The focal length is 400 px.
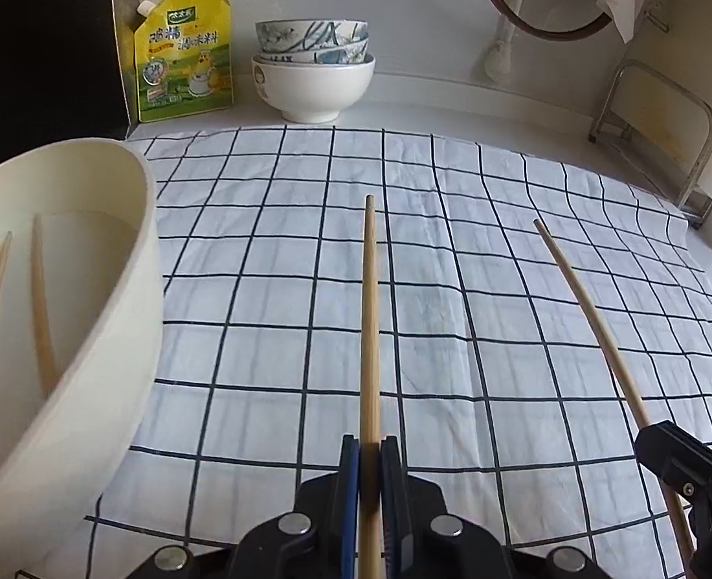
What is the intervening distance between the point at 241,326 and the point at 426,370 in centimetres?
10.3

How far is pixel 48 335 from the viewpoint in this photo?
6.63 inches

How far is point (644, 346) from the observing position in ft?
0.76

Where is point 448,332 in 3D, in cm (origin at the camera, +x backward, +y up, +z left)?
(-22.1, -2.4, -5.3)

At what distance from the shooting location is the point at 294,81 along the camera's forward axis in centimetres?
35.8

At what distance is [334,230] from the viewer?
0.28 meters

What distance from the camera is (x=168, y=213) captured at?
11.23 inches

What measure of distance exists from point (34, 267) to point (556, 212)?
0.43 meters

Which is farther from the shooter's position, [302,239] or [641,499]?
[302,239]

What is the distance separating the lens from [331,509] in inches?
3.12

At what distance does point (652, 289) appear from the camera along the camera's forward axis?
0.28 m

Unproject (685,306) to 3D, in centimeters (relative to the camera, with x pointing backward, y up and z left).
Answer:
(-26.8, -0.2, -29.7)

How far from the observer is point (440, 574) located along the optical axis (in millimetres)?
60

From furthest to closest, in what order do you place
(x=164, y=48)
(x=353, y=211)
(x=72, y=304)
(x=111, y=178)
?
(x=164, y=48)
(x=353, y=211)
(x=111, y=178)
(x=72, y=304)

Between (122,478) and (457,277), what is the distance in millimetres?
228

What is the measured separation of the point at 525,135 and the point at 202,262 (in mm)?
454

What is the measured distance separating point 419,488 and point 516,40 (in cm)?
57.0

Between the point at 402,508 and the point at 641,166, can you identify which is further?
the point at 641,166

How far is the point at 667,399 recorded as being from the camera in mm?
200

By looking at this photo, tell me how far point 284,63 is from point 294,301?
26.6cm

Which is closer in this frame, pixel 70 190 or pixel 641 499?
pixel 641 499

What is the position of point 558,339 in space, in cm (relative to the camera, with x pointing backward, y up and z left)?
(-22.6, -2.8, -12.8)

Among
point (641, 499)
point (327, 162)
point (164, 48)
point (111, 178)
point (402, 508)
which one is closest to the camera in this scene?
point (402, 508)
